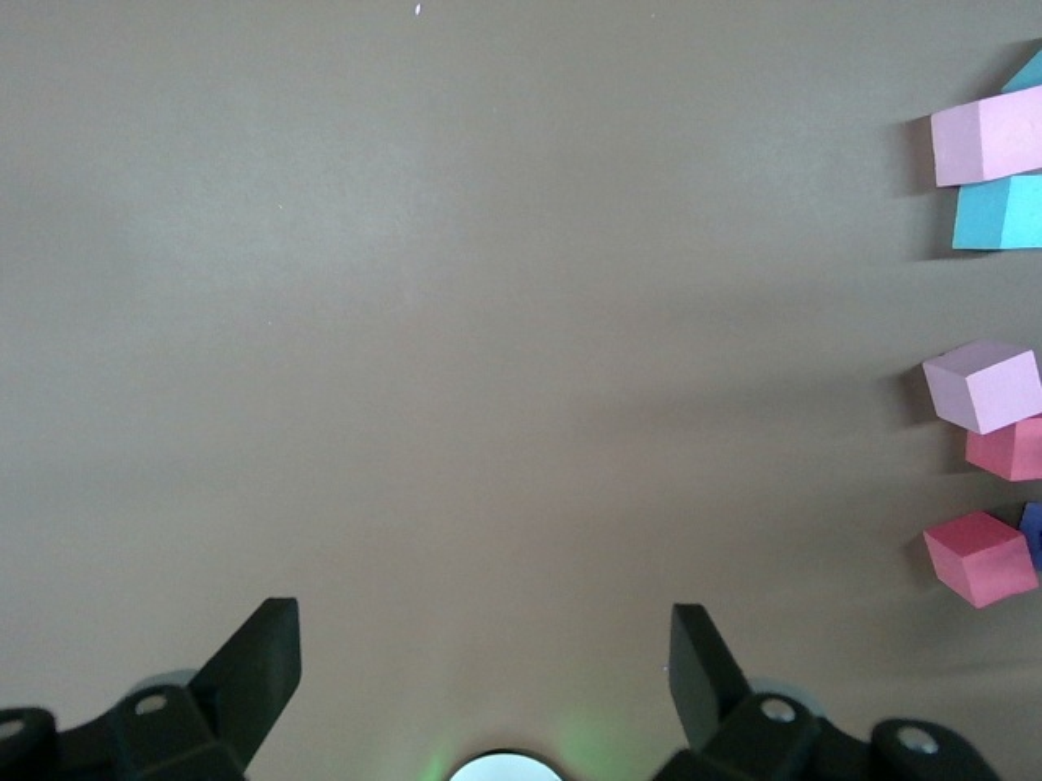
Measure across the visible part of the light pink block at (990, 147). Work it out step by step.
Physical size: about 6.3 cm
Opposite edges: (981, 99), (997, 177)
Apparent size = sqrt((997 - 981)^2 + (177 - 99)^2) = 80 px
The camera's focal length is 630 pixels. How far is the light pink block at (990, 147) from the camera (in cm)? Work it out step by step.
Distance = focal length * physical size / apparent size = 630 * 6.3 / 80 = 49.6 cm
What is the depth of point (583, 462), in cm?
62.8
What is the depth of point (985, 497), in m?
0.64
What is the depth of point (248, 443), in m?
0.62
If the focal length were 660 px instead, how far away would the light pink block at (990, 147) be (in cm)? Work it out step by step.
Distance = focal length * physical size / apparent size = 660 * 6.3 / 80 = 52.0 cm
